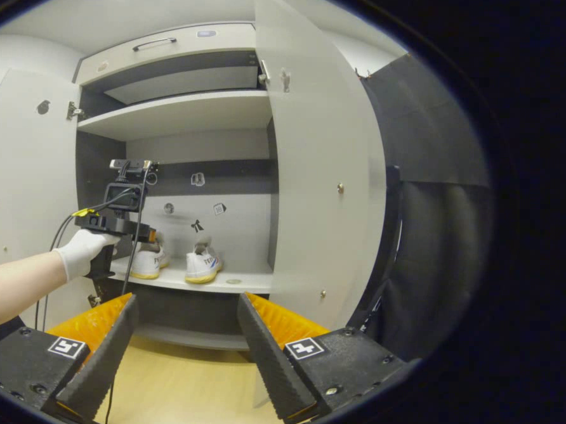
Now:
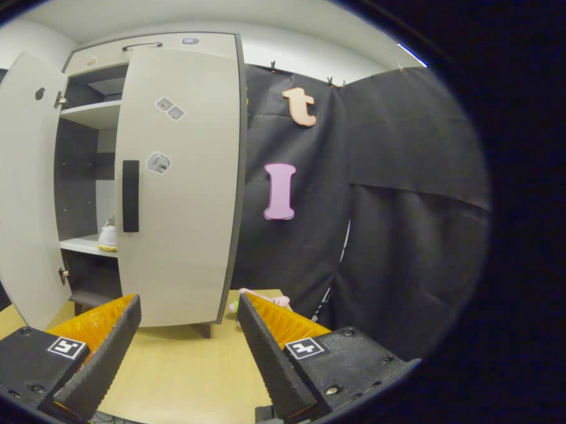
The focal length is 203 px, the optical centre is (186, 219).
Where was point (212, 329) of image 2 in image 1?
hidden
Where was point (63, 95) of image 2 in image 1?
[78, 106]
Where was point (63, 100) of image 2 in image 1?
[78, 111]
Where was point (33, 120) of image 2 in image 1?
[40, 136]
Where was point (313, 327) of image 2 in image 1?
on the gripper
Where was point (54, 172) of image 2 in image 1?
[76, 191]
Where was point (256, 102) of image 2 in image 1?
hidden
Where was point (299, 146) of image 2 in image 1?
hidden
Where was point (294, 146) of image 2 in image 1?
hidden
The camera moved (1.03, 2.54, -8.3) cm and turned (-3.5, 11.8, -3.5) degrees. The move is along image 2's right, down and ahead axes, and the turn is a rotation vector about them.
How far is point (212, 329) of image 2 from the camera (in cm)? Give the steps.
In image 1: hidden, so can't triangulate
Estimated depth ~ 60.6 cm
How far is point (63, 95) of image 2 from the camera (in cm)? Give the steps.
In image 1: (78, 106)
Lens distortion: too large to triangulate
Estimated depth ~ 40.1 cm
